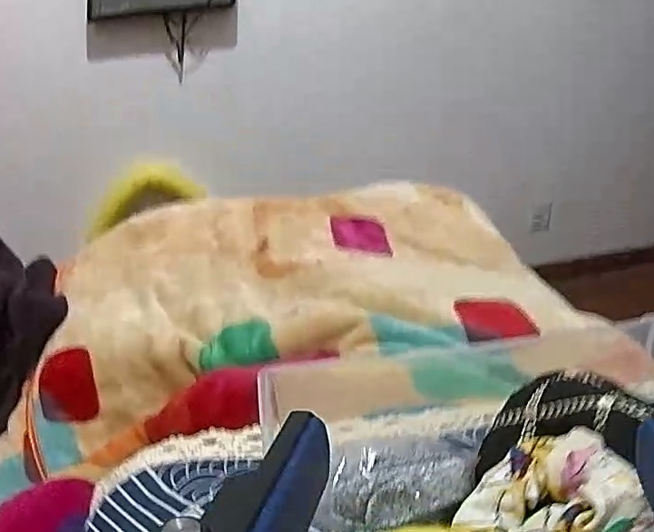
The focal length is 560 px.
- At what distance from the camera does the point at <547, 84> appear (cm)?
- 167.6 centimeters.
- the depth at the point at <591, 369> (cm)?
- Depth: 32.5 centimeters.
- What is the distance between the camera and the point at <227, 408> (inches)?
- About 19.3 inches.
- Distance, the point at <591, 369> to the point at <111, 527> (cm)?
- Estimated: 31.5 centimeters.
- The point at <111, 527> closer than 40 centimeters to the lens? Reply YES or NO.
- YES
